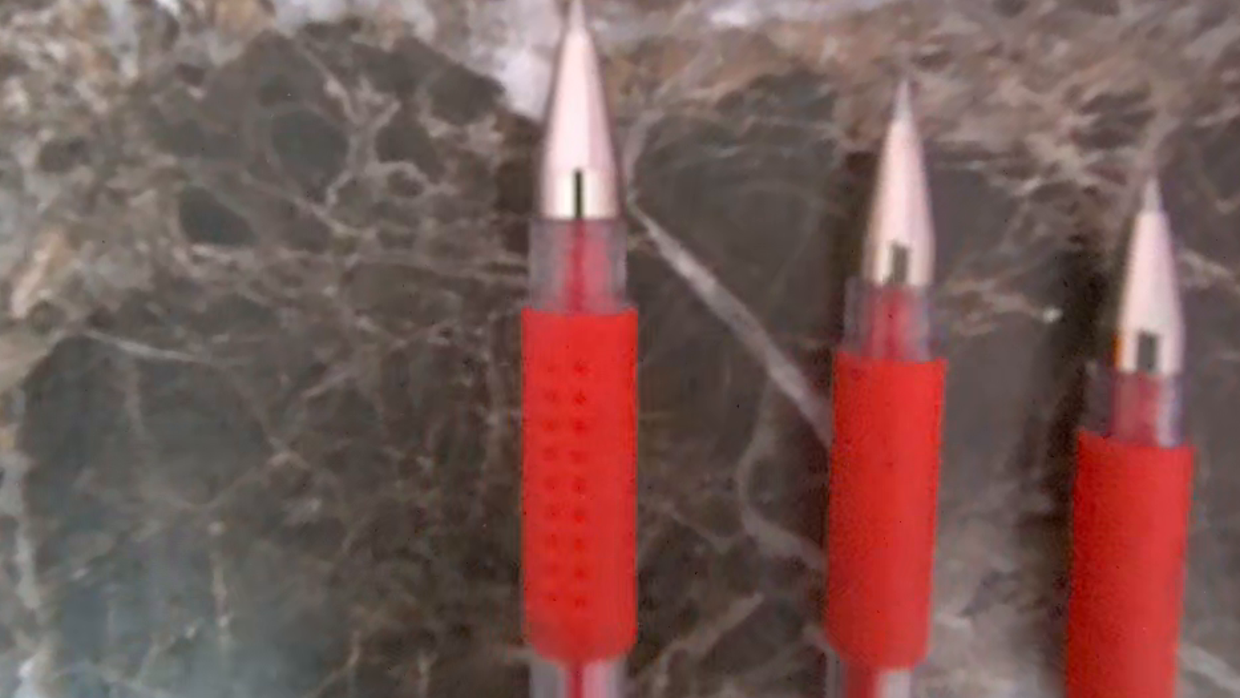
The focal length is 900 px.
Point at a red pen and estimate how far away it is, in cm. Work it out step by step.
Pixel: (888, 374)
Opposite edges: (827, 563), (932, 568)
Apparent size = sqrt((932 - 827)**2 + (568 - 563)**2) = 105 px
Real size ~ 1.0 cm
Distance = focal length * real size / apparent size = 900 * 1.0 / 105 = 8.6 cm
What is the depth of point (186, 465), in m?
0.094
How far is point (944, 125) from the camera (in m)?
0.096
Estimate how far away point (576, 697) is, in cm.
8.5
